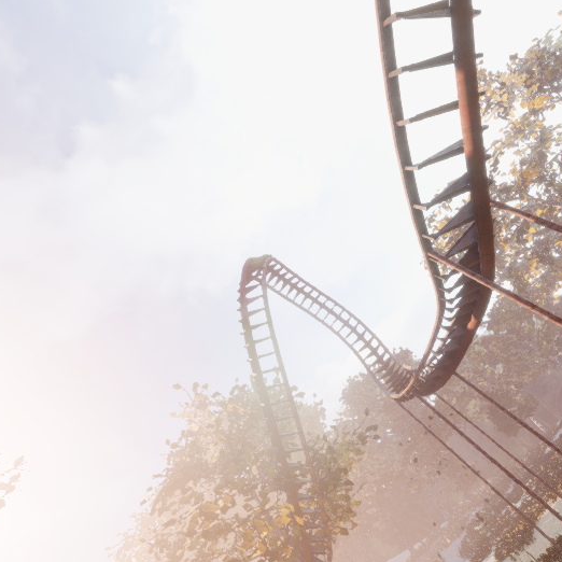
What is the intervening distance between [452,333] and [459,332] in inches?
9.8

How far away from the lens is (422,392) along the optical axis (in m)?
18.0

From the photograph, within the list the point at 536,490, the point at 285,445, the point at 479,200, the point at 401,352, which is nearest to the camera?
the point at 479,200

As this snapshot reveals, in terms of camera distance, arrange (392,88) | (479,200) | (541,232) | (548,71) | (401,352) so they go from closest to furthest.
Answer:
(392,88) < (479,200) < (548,71) < (541,232) < (401,352)

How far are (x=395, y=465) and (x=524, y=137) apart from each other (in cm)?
6956

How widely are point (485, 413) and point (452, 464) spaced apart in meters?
12.9

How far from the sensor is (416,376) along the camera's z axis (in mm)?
15784

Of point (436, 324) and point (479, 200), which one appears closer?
point (479, 200)

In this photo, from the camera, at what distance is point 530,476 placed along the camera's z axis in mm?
43183

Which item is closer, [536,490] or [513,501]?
[536,490]

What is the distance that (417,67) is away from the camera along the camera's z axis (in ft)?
22.6

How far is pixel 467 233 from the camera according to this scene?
9351 millimetres

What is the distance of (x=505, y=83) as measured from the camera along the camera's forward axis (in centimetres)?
5314

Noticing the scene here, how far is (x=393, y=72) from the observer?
702 centimetres

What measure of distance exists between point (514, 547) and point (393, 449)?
54.0 meters

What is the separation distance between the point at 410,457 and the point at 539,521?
2411 inches

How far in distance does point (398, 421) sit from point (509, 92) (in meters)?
59.9

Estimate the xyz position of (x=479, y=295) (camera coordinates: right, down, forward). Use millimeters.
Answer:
(6551, 469, 11851)

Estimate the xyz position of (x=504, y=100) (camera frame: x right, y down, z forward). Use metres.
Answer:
(32.87, -26.75, 52.18)

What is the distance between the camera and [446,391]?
64.3 meters

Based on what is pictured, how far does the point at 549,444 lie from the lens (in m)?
14.7

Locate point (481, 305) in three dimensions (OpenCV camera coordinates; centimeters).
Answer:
(686, 82, 1229)

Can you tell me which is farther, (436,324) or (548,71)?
(548,71)
